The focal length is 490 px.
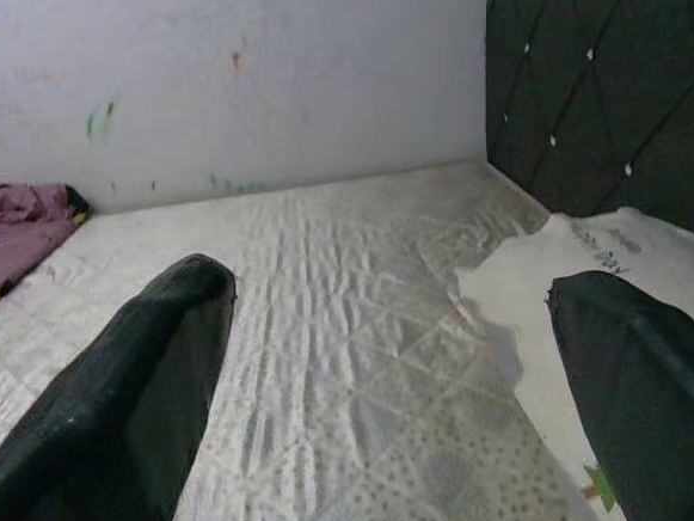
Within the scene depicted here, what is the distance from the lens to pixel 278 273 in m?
1.055

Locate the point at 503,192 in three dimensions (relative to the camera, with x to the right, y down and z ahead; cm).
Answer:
(41.5, -17.9, 128.3)

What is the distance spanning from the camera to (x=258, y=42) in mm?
1371

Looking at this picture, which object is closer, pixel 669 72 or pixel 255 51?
pixel 669 72

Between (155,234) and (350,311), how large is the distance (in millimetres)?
716

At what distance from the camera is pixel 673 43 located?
27.43 inches

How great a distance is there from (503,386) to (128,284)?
83.1 centimetres

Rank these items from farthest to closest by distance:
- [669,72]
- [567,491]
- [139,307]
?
1. [669,72]
2. [567,491]
3. [139,307]

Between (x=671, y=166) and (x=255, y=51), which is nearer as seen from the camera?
(x=671, y=166)

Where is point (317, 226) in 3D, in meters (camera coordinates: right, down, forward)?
(-0.076, -0.087, 1.254)

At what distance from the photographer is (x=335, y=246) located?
113.5cm

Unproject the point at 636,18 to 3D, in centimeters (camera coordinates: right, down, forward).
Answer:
(45.8, -38.3, 76.4)

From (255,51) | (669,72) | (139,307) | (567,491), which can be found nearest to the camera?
(139,307)

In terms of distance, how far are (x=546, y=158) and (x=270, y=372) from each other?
798 mm

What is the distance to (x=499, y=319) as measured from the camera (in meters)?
0.675

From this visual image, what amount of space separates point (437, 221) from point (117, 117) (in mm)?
993

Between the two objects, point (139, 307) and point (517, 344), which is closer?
point (139, 307)

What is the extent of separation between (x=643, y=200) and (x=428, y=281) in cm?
39.6

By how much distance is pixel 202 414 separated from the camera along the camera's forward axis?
0.088 metres

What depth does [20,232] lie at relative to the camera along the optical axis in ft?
4.608

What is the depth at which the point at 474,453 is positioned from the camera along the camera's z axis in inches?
23.33

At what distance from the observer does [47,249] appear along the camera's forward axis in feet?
4.305

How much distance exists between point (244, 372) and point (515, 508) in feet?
1.440
